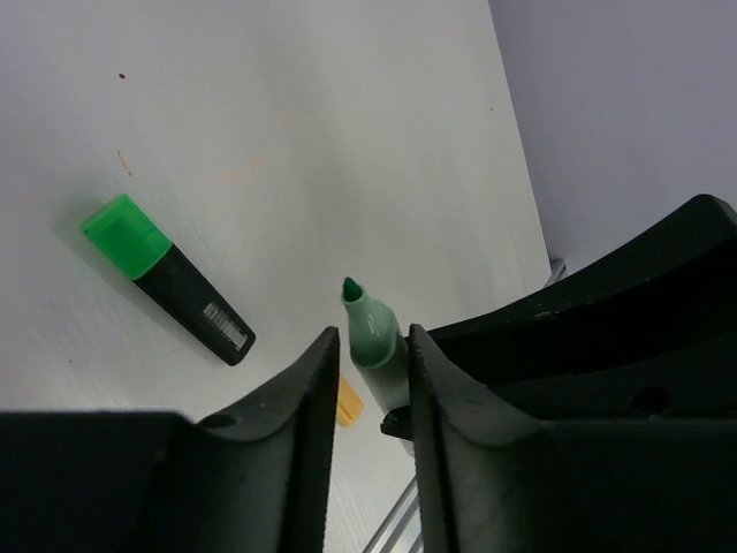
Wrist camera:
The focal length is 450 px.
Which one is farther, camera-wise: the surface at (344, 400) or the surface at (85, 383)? surface at (344, 400)
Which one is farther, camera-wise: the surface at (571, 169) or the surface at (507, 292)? surface at (571, 169)
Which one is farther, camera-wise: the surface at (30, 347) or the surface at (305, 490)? surface at (30, 347)
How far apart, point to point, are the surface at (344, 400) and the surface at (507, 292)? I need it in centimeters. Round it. 34
